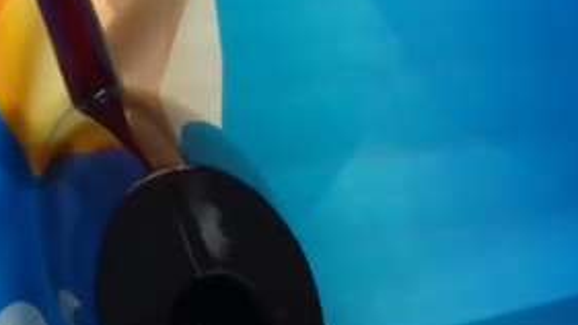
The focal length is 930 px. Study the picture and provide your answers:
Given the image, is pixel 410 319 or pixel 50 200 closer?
pixel 50 200

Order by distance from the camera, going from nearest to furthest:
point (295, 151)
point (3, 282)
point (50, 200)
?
1. point (50, 200)
2. point (3, 282)
3. point (295, 151)

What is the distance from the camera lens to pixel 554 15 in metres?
0.481

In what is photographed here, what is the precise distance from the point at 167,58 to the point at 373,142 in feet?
0.357

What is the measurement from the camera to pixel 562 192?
1.579ft

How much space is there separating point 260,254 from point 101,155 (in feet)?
0.237

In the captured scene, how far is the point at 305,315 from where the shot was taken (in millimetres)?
314

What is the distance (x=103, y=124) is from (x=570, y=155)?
24.4cm

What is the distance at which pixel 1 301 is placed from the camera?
42.1cm

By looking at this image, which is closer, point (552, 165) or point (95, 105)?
point (95, 105)

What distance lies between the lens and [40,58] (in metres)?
0.424

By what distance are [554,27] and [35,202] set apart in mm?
268

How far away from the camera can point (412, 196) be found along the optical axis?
0.467m

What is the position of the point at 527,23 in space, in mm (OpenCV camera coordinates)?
(117, -69, 478)

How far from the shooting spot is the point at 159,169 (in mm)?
285

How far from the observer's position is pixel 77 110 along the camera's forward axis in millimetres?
399

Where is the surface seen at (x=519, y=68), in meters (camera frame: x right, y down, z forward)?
(0.112, -0.047, 0.477)

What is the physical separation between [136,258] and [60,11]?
0.110 m

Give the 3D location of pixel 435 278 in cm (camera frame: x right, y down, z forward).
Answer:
(7.0, 5.6, 46.9)

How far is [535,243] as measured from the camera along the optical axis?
0.478 meters

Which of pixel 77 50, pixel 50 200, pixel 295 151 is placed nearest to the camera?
pixel 77 50

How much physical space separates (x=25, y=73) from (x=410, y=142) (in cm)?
19.0
